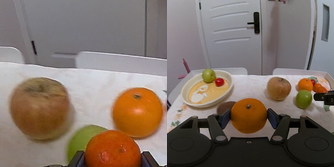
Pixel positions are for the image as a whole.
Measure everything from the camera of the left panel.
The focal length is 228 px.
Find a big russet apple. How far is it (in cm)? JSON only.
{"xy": [39, 108], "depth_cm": 22.3}
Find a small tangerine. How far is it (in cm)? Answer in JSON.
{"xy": [112, 157], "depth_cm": 12.9}
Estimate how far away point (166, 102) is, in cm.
29.5
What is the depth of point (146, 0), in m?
1.090
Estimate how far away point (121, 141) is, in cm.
13.6
